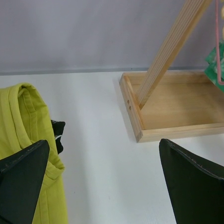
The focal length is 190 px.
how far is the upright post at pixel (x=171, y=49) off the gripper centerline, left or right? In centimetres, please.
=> 14.4 cm right
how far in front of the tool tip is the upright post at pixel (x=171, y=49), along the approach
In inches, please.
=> approximately 11.7 in
